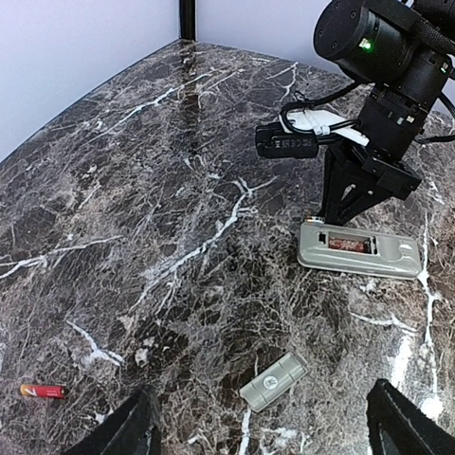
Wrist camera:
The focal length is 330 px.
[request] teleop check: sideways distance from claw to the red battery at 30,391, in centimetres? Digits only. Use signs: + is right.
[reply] -19.7
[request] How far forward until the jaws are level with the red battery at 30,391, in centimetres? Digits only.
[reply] 6.9
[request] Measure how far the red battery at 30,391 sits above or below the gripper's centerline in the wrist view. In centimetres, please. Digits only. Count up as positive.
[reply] -12.4
